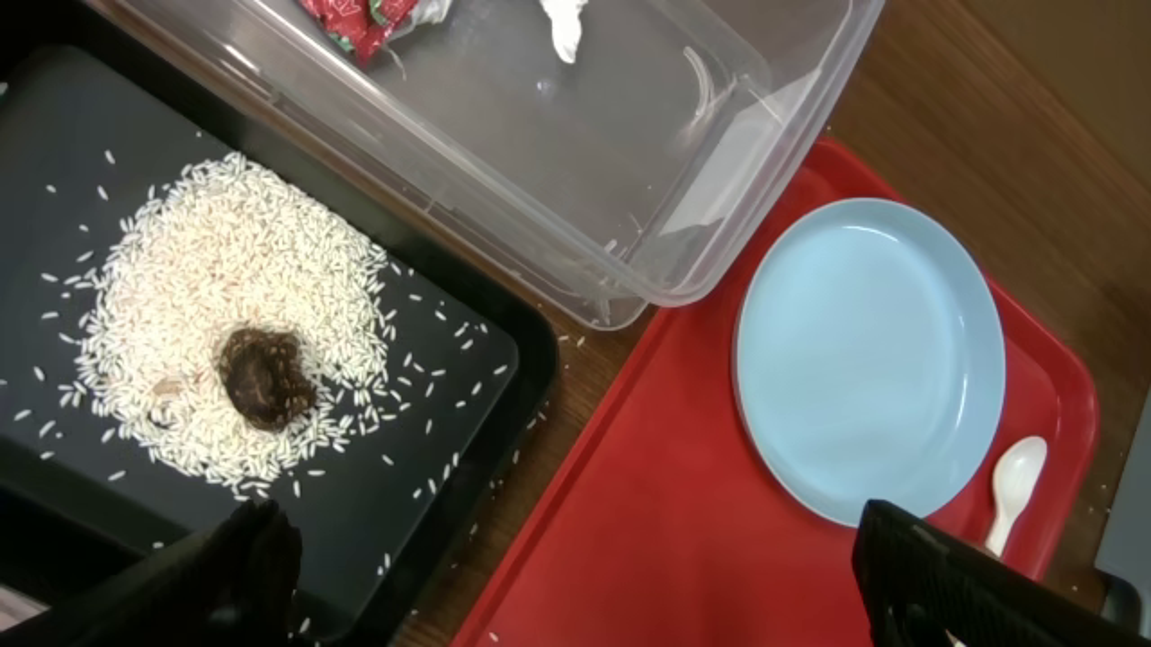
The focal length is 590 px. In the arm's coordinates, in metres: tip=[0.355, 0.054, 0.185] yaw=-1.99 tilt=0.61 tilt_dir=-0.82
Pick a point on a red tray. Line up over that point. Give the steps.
Red tray: at (669, 554)
Where the gripper would land: (467, 430)
Offset right in the picture ≈ 0.107 m
Offset up in the picture ≈ -0.066 m
Picture right, in the arm's axes = (cos(yaw), sin(yaw)) = (cos(-1.99), sin(-1.99)) = (-0.407, -0.913)
Picture up, in the arm's axes = (-sin(yaw), cos(yaw)) = (0.913, -0.407)
Move = offset right * picture right + offset up * picture up = 0.107 * (-0.407, -0.913) + (-0.066) * (0.913, -0.407) = (-0.104, -0.071) m
Target = tip + move = (0.355, 0.054) + (-0.104, -0.071) = (0.251, -0.017) m
Distance to move = sqrt((-0.104)^2 + (-0.071)^2) = 0.126 m
Lined up already (within 0.02 m)? 0.126 >= 0.02, so no
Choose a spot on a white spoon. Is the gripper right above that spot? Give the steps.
White spoon: at (1020, 464)
Where the gripper would land: (467, 430)
Offset right in the picture ≈ 0.344 m
Offset up in the picture ≈ -0.024 m
Picture right, in the arm's axes = (cos(yaw), sin(yaw)) = (cos(-1.99), sin(-1.99)) = (-0.407, -0.913)
Picture up, in the arm's axes = (-sin(yaw), cos(yaw)) = (0.913, -0.407)
Move = offset right * picture right + offset up * picture up = 0.344 * (-0.407, -0.913) + (-0.024) * (0.913, -0.407) = (-0.162, -0.304) m
Target = tip + move = (0.355, 0.054) + (-0.162, -0.304) = (0.193, -0.250) m
Distance to move = sqrt((-0.162)^2 + (-0.304)^2) = 0.344 m
Lined up (within 0.02 m)? 0.344 >= 0.02, so no
